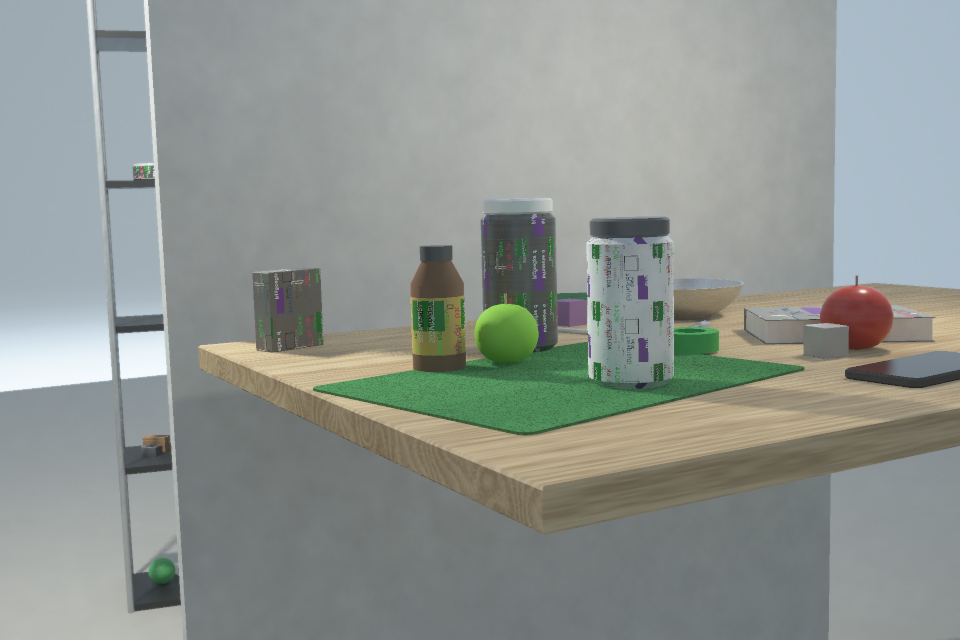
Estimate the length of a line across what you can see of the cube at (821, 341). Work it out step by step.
True size ≈ 4.0 cm
Opposite edges: (803, 341), (848, 341)
Size in pixels = 848 − 803 = 45 px
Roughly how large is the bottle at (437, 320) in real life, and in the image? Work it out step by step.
True size ≈ 11.4 cm
Opposite edges: (435, 245), (439, 371)
Size in pixels = √((439 − 435)² + (371 − 245)²) = 126 px
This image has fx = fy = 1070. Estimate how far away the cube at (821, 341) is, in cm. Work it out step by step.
Depth = focal length × true size / size in pixels = 1070 × 4.0 / 45 = 95.1 cm
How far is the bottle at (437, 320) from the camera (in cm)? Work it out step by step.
Depth = focal length × true size / size in pixels = 1070 × 11.4 / 126 = 96.8 cm
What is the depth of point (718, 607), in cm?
176.8
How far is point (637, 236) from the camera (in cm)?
84.2
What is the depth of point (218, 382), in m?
1.32
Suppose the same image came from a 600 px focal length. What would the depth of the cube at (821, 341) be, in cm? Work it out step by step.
Depth = focal length × true size / size in pixels = 600 × 4.0 / 45 = 53.3 cm
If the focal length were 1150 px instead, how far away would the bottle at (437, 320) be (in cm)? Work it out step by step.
Depth = focal length × true size / size in pixels = 1150 × 11.4 / 126 = 104.0 cm
